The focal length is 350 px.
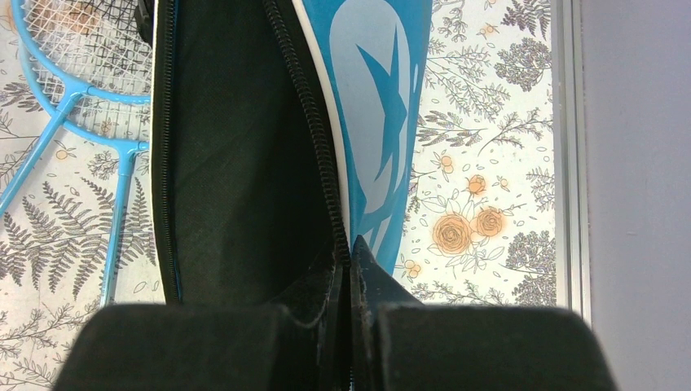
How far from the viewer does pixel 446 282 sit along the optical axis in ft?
1.104

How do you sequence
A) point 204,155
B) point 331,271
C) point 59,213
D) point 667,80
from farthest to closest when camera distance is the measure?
point 667,80 → point 59,213 → point 204,155 → point 331,271

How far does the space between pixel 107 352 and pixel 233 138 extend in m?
0.153

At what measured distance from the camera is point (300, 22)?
0.355ft

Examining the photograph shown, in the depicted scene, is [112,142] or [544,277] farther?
[544,277]

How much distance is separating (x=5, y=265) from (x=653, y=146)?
59.9 centimetres

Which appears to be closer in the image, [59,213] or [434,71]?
[59,213]

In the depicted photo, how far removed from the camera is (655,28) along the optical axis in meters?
0.351

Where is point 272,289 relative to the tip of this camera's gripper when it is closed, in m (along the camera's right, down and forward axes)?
(-0.040, 0.030, 0.038)

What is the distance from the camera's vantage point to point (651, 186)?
349mm

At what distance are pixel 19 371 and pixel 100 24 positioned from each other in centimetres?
29.9

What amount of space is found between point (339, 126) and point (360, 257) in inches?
1.73

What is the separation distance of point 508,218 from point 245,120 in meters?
0.282

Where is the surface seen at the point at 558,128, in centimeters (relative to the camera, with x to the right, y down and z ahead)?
(22.1, -7.5, 36.9)

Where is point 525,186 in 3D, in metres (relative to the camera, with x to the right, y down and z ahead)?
(0.179, -0.014, 0.357)

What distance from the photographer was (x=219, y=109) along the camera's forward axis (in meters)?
0.169

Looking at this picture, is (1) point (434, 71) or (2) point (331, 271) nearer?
(2) point (331, 271)

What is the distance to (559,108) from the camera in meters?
0.372

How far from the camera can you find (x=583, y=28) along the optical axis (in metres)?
0.395

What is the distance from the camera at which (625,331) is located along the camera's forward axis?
1.191ft

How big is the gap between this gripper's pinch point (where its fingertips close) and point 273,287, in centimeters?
6.2

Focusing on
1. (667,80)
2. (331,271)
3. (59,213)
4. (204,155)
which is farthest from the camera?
(667,80)

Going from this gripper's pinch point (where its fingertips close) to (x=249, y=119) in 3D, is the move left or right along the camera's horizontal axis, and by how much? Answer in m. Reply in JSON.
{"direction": "left", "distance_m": 0.048}

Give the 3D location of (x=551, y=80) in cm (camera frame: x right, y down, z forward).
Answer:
(21.6, -12.8, 37.3)

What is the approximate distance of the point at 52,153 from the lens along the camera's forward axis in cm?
29.8

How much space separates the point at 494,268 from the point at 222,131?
0.938 ft

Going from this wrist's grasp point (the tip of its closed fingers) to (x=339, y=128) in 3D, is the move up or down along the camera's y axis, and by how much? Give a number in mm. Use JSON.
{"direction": "up", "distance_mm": 42}
